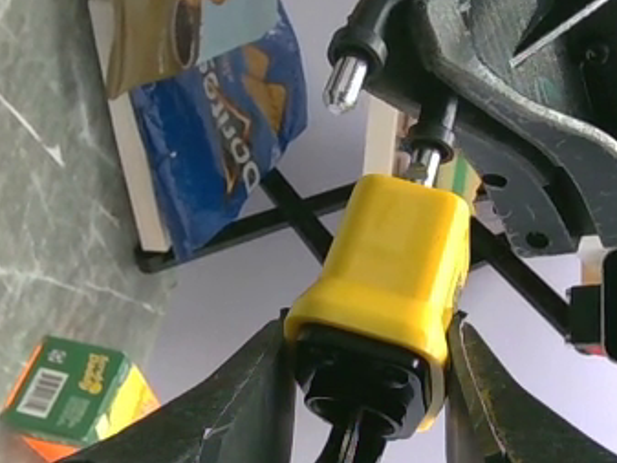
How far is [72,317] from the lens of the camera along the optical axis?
60.9 centimetres

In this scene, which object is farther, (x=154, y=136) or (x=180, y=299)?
(x=180, y=299)

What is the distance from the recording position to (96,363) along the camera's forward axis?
21.88 inches

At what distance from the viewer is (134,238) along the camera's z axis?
68.9 cm

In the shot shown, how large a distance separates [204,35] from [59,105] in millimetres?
128

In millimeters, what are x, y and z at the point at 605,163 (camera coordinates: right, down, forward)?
(79, -18, 186)

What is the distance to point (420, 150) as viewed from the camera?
145mm

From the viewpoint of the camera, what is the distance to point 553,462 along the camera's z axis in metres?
0.075

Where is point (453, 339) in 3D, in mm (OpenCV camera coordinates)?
(26, 20, 129)

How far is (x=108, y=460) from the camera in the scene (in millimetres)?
82

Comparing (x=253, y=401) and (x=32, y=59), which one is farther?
(x=32, y=59)

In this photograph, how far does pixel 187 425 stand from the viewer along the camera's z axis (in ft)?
0.306

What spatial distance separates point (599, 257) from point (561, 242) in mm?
35

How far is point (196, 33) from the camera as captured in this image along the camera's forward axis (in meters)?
0.578

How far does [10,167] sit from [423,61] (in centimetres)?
41.5

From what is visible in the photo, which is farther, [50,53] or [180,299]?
[180,299]

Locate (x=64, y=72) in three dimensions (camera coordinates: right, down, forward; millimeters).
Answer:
(-170, -112, 533)

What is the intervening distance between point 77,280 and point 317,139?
1.167ft

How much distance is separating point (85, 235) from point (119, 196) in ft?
0.184

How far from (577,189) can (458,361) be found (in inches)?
4.16

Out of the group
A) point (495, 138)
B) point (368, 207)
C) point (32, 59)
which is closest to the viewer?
point (368, 207)

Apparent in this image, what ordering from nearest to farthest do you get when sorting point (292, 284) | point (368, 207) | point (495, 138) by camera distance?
point (368, 207) < point (495, 138) < point (292, 284)

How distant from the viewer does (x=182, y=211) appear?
60.9 centimetres
